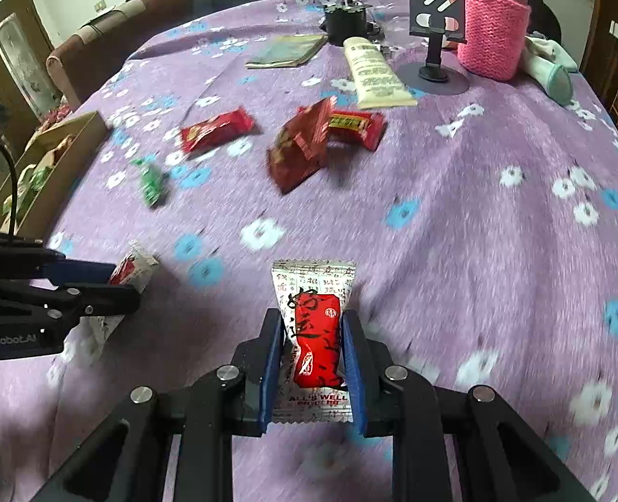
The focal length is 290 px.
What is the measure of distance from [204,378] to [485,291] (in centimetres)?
13.7

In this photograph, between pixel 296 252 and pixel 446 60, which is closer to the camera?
pixel 296 252

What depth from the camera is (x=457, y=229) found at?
15.3 centimetres

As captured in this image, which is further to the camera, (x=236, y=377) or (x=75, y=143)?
(x=75, y=143)

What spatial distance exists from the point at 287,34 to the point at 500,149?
0.377m

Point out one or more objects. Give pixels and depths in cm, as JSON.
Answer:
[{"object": "matching white-and-red packet", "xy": [315, 334], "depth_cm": 10.6}]

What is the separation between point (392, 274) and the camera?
0.488 ft

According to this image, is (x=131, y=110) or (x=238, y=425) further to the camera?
(x=131, y=110)

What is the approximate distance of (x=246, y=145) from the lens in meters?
0.226

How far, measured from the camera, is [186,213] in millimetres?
198

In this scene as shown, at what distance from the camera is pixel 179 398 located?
0.234 ft

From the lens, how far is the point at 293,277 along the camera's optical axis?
12.6 cm

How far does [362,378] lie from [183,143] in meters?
0.238

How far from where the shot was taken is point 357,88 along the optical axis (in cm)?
23.5

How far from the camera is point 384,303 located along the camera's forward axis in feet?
0.466

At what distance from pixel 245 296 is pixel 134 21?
1663 mm

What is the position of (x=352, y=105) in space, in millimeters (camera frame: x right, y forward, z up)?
(38, 232, 128)

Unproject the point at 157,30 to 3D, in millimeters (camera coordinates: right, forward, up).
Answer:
(-841, 1101, 1202)
